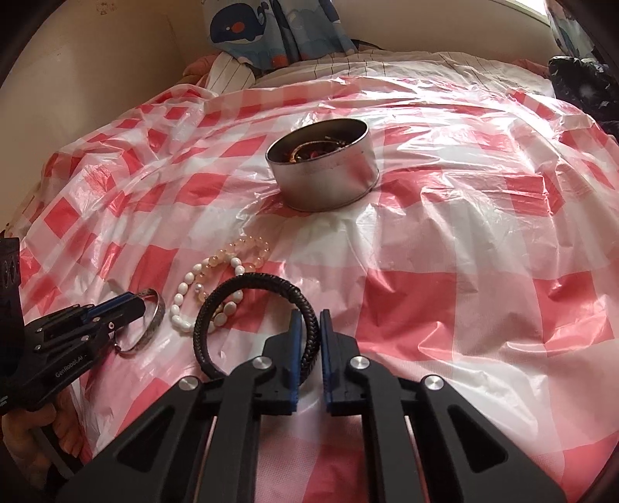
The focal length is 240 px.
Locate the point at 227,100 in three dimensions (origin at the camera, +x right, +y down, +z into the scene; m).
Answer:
(-0.212, -0.405, 0.480)

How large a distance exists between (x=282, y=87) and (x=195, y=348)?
54.2 centimetres

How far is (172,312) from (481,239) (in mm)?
225

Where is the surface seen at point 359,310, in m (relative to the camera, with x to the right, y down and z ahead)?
(0.027, 0.029, 0.131)

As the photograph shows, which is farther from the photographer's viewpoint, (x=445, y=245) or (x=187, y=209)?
(x=187, y=209)

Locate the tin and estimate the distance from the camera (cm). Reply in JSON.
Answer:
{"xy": [329, 181], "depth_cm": 17.8}

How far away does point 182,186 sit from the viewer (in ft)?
0.81

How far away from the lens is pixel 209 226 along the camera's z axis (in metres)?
0.21

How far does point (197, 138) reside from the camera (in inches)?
17.77

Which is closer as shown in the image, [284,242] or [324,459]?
[324,459]

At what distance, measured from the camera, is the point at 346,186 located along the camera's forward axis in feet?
0.60

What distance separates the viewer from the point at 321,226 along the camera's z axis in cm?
17.9

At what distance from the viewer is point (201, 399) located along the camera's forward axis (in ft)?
0.21

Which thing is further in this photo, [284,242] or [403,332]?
[284,242]

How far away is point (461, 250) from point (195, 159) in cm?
34.6

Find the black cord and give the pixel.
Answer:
(247, 282)

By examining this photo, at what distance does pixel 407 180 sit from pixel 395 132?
0.11 m

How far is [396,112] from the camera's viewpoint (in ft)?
0.95

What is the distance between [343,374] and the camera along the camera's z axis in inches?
3.06

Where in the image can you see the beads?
[217, 279]
